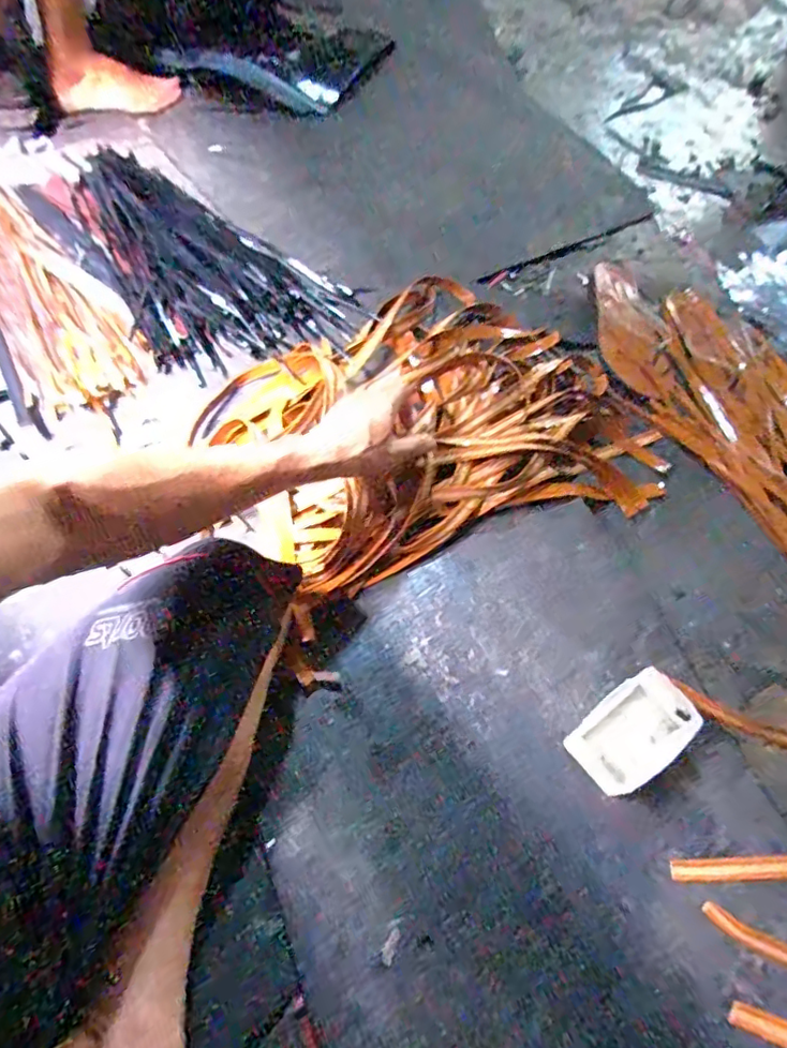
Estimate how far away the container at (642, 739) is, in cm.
53.7
